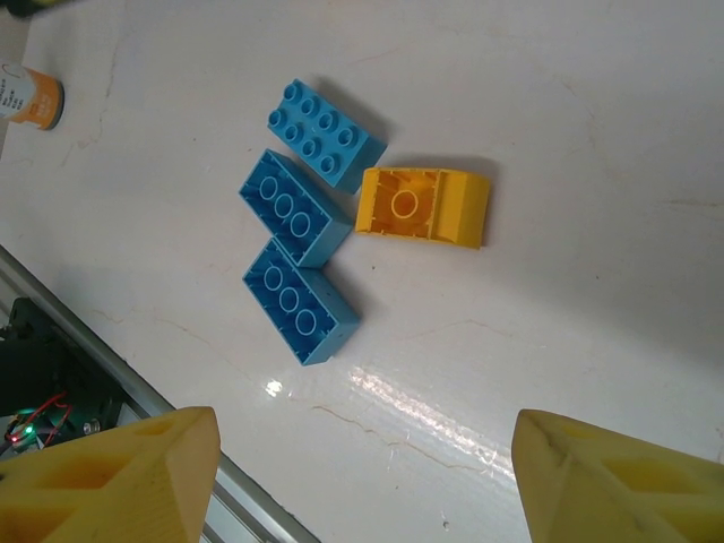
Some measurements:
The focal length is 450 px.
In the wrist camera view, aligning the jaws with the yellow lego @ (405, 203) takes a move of 18 mm right and 9 mm up.
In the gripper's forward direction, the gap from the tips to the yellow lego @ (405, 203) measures 126 mm.
